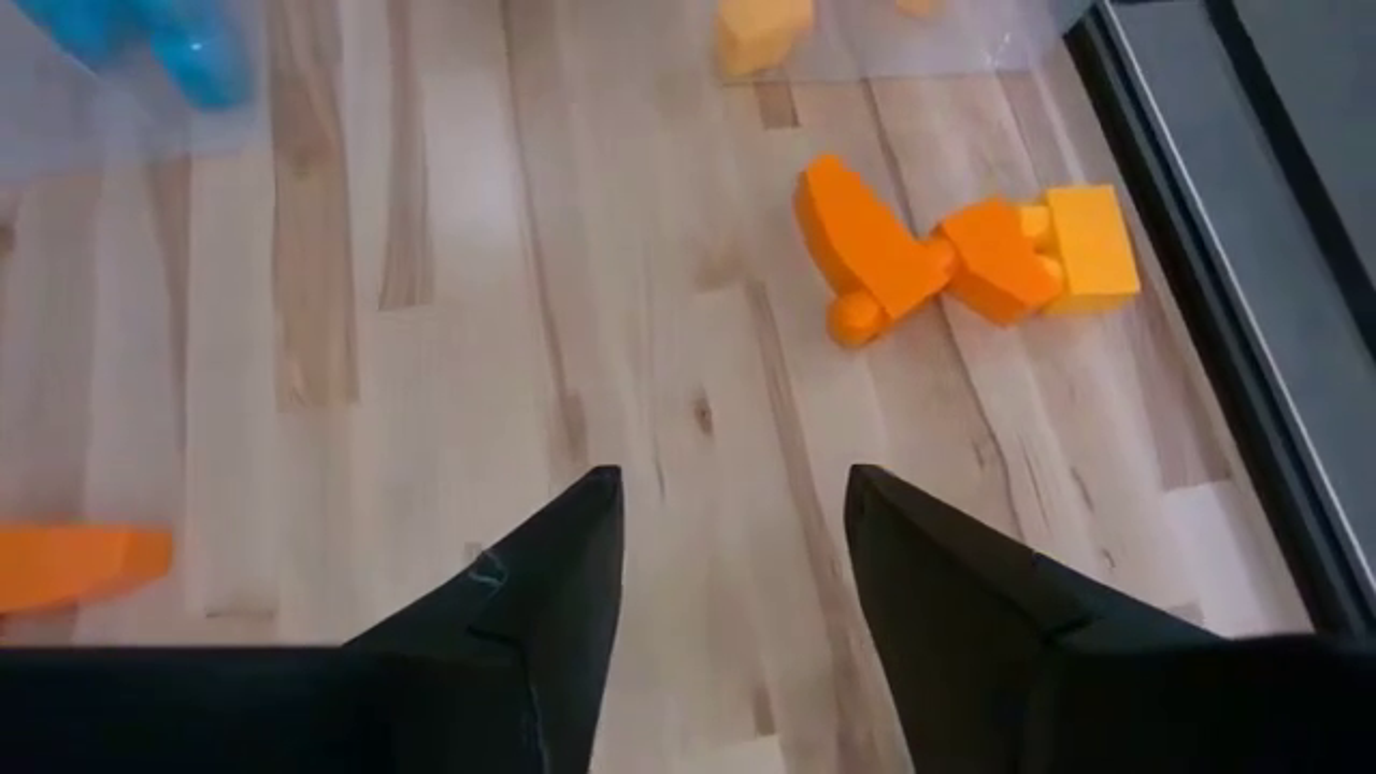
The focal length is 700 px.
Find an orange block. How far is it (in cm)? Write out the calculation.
Pixel: (69, 566)
Edges: (85, 525), (85, 600)
Apparent size = 600 - 525 = 75 px
Physical size ≈ 3.3 cm
Depth = focal length × physical size / apparent size = 700 × 3.3 / 75 = 30.8 cm
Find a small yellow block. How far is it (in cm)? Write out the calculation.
Pixel: (1082, 239)
Edges: (1064, 187), (1097, 310)
Apparent size = √((1097 - 1064)² + (310 - 187)²) = 127 px
Physical size ≈ 6.9 cm
Depth = focal length × physical size / apparent size = 700 × 6.9 / 127 = 38.0 cm
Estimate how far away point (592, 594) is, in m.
0.079
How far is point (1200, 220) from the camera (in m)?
0.391
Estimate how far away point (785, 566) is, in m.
0.342
